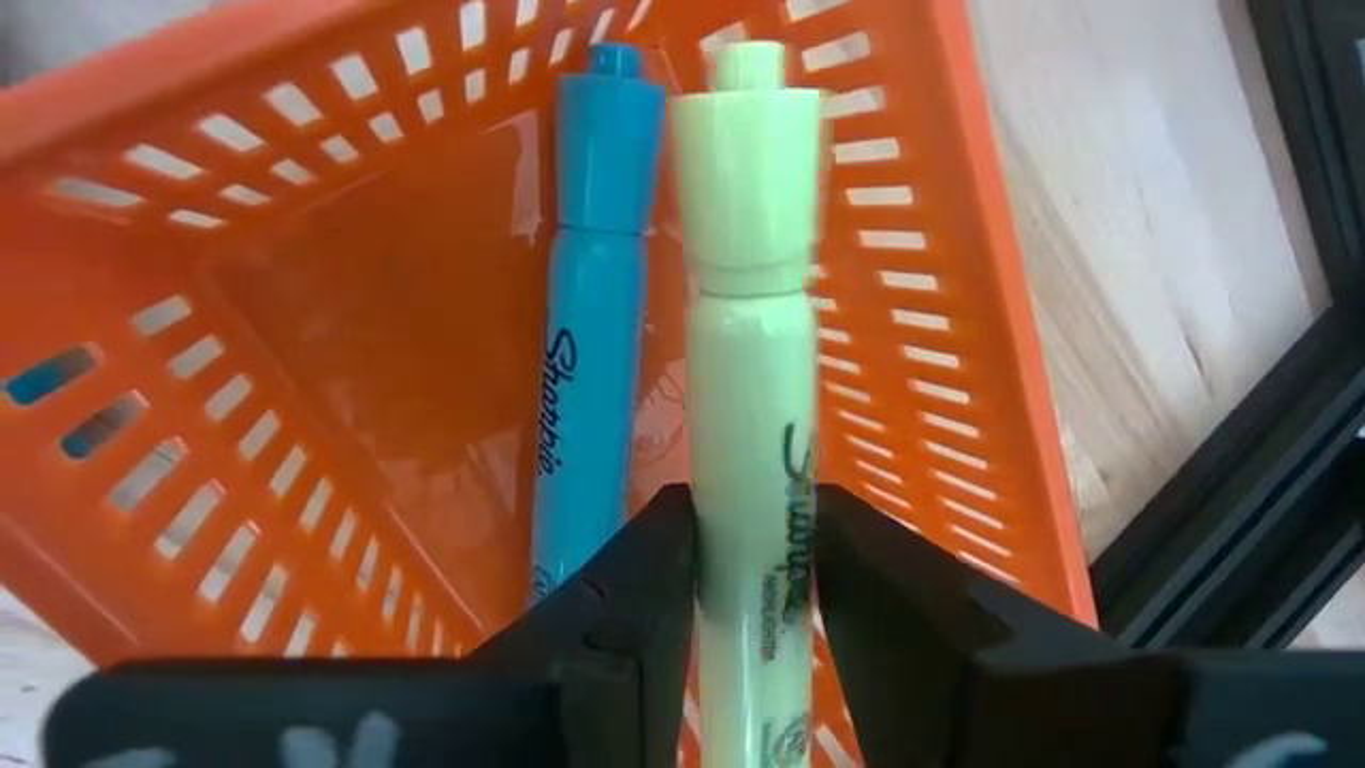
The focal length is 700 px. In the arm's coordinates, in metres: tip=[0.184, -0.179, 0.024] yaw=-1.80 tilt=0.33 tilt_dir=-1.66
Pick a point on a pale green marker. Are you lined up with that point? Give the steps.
Pale green marker: at (751, 365)
Going straight down, the gripper lands at: (751, 506)
Offset right in the image ≈ -0.008 m
Offset up in the image ≈ 0.028 m
Image right, in the arm's axes = (cos(yaw), sin(yaw)) = (cos(-1.80), sin(-1.80)) = (-0.227, -0.974)
Image up, in the arm's axes = (-sin(yaw), cos(yaw)) = (0.974, -0.227)
Move = offset right * image right + offset up * image up = -0.008 * (-0.227, -0.974) + 0.028 * (0.974, -0.227) = (0.029, 0.001) m
New position = tip + move = (0.184, -0.179) + (0.029, 0.001) = (0.213, -0.178) m
Distance to move = sqrt(0.029^2 + 0.001^2) = 0.029 m
Lined up (within 0.02 m)? 0.029 >= 0.02, so no
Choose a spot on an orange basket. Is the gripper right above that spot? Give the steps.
Orange basket: at (299, 278)
Going straight down, the gripper lands at: (751, 506)
Offset right in the image ≈ -0.065 m
Offset up in the image ≈ 0.034 m
Image right, in the arm's axes = (cos(yaw), sin(yaw)) = (cos(-1.80), sin(-1.80)) = (-0.227, -0.974)
Image up, in the arm's axes = (-sin(yaw), cos(yaw)) = (0.974, -0.227)
Move = offset right * image right + offset up * image up = -0.065 * (-0.227, -0.974) + 0.034 * (0.974, -0.227) = (0.048, 0.056) m
New position = tip + move = (0.184, -0.179) + (0.048, 0.056) = (0.232, -0.123) m
Distance to move = sqrt(0.048^2 + 0.056^2) = 0.074 m
Lined up (within 0.02 m)? 0.074 >= 0.02, so no
